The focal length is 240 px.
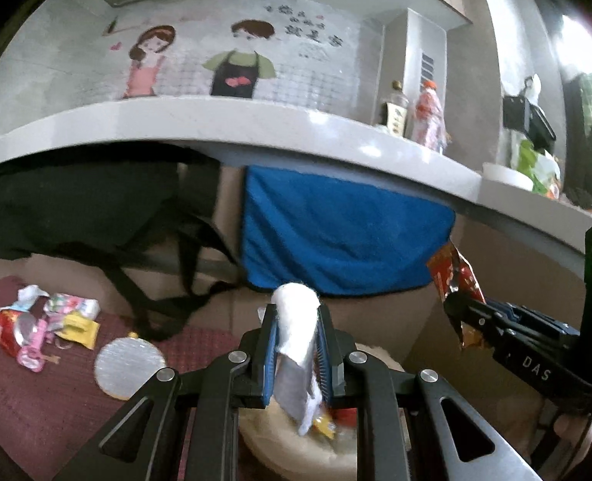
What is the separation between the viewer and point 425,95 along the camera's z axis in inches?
19.96

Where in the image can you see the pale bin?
[295, 447]

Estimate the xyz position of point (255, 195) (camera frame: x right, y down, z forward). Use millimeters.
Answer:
(-49, -54, 278)

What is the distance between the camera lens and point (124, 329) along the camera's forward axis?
0.287m

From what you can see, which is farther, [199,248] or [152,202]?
[199,248]

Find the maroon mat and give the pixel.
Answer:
(45, 404)

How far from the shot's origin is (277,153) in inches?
11.15

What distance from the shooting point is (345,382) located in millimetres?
66

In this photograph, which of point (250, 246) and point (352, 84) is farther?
point (352, 84)

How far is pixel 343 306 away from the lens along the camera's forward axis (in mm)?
378

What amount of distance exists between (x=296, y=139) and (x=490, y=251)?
374 millimetres

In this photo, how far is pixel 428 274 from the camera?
1.262 feet

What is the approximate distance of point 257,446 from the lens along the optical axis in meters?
0.201

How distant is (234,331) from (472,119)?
0.890m

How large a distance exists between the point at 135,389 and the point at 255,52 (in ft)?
3.240

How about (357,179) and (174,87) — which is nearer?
(357,179)

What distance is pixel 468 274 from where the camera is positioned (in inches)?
5.46

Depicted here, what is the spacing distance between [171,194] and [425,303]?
493 mm

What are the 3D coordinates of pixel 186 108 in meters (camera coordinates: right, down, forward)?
(-0.123, -0.151, 0.216)
